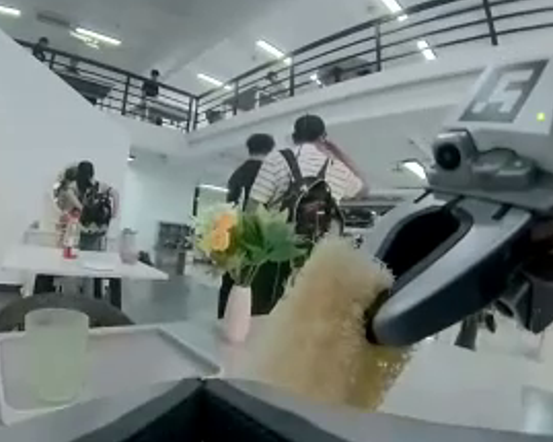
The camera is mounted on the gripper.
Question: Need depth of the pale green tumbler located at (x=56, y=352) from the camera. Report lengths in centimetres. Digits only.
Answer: 28.5

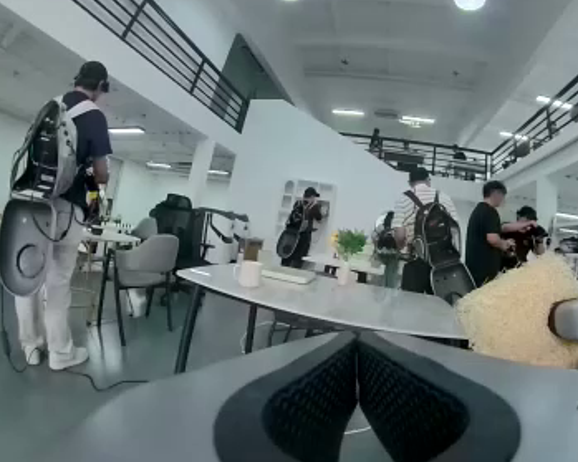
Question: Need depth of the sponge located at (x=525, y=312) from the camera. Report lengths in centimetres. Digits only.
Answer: 11.1

